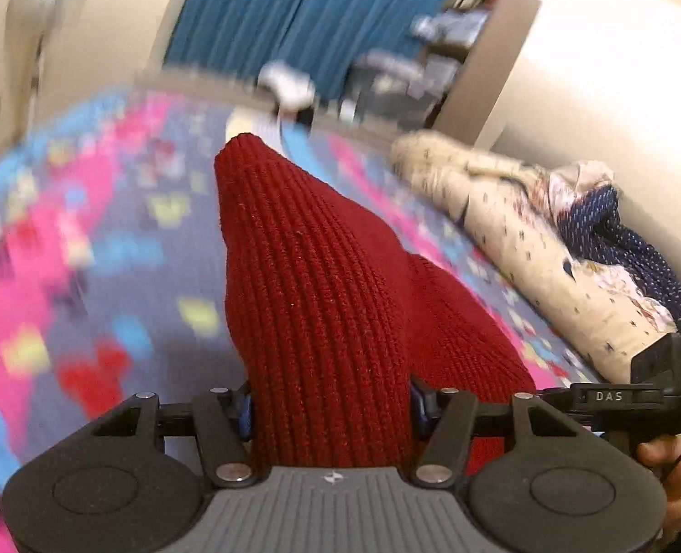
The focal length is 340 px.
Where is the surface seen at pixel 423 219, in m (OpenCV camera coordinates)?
(0.254, -0.177, 1.015)

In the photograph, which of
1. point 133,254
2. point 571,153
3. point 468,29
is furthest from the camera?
point 468,29

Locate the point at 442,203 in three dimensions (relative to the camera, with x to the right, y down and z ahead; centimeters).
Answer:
(35.8, -26.1, 114.6)

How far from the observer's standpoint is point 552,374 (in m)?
0.54

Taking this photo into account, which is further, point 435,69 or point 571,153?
point 435,69

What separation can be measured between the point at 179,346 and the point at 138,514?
0.26 metres

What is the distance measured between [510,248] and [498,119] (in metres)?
1.82

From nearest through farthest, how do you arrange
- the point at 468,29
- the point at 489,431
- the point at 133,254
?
the point at 489,431 < the point at 133,254 < the point at 468,29

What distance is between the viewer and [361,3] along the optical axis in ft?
6.42

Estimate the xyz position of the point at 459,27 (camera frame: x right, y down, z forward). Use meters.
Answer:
(0.899, -1.899, 1.940)

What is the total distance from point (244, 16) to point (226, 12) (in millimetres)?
139

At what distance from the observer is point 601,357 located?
613mm

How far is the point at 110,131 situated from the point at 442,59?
2464 millimetres

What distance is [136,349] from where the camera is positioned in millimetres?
253

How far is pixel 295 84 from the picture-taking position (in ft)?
5.79

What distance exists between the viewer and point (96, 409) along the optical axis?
0.19 metres

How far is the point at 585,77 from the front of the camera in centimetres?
151.3

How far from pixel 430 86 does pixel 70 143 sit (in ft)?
7.13

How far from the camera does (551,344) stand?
65.9 cm

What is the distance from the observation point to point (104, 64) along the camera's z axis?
1.19m

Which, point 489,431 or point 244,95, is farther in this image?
point 244,95

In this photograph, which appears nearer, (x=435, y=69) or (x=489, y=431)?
(x=489, y=431)

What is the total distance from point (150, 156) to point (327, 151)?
0.76m
